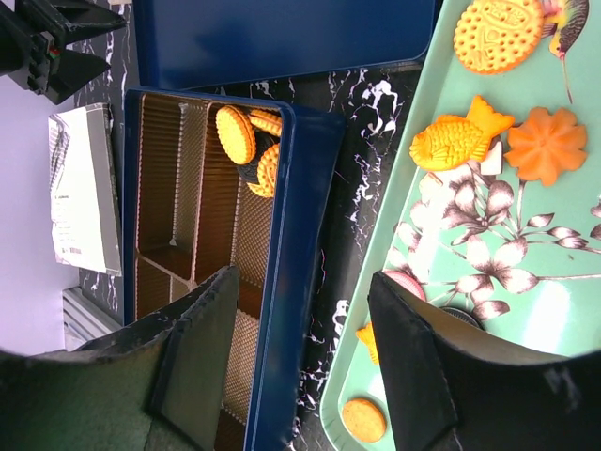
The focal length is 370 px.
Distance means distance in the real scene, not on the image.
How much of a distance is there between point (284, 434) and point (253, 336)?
0.353 ft

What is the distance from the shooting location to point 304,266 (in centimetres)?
31.7

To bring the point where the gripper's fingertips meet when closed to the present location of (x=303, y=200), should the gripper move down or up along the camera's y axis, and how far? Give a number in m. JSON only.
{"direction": "up", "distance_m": 0.042}

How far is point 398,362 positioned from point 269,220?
25.9 cm

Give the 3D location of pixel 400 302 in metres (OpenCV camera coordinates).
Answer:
(0.027, 0.021, 0.104)

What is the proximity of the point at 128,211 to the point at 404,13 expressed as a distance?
12.78 inches

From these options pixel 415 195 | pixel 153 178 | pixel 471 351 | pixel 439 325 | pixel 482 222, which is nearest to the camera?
pixel 471 351

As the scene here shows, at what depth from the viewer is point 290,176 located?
26.3cm

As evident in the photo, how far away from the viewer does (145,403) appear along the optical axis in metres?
0.066

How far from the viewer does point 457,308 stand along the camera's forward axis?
26.5cm

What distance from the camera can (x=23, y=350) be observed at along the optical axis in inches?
27.57

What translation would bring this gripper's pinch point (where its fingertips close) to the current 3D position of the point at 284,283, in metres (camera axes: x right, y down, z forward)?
(-0.014, 0.024, 0.146)

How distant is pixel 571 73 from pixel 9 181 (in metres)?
0.746

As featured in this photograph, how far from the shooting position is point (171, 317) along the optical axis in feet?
0.308

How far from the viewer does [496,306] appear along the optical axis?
0.827 feet

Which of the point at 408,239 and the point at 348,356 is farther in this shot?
the point at 348,356

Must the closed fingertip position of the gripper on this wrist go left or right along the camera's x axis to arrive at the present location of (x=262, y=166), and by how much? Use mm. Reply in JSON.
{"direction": "left", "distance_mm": 32}

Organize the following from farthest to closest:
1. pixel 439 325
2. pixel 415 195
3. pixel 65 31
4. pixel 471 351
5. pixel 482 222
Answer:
pixel 65 31 > pixel 415 195 > pixel 482 222 > pixel 439 325 > pixel 471 351

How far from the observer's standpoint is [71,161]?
0.583m

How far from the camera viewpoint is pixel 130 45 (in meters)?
0.474

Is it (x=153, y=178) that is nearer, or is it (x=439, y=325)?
(x=439, y=325)

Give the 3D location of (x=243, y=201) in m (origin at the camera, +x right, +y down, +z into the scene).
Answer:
(-0.061, -0.028, 0.369)

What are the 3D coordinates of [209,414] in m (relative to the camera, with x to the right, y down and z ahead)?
(-0.028, 0.056, 0.110)

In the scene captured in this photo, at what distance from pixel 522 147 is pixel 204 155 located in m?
0.245

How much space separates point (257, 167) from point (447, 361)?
0.265 m

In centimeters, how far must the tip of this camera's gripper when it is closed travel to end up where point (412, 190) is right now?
15.7

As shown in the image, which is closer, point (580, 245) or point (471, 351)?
point (471, 351)
